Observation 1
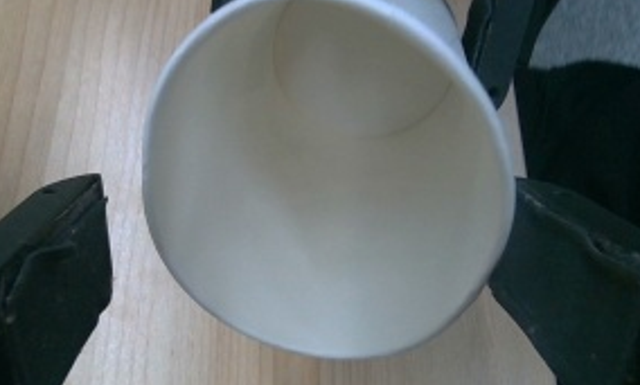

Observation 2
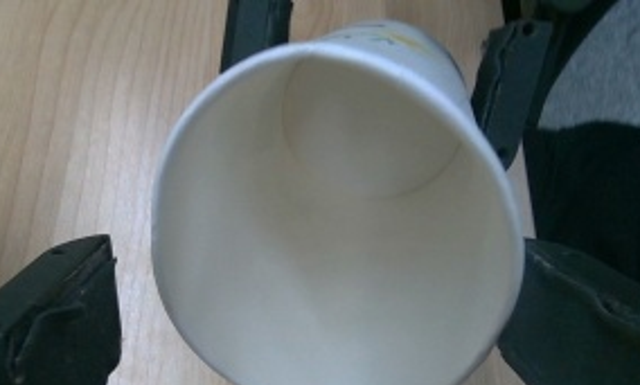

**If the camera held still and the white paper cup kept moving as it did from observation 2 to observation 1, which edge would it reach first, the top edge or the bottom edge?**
The top edge

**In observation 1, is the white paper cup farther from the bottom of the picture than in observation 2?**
Yes

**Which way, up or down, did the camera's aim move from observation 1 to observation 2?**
Up

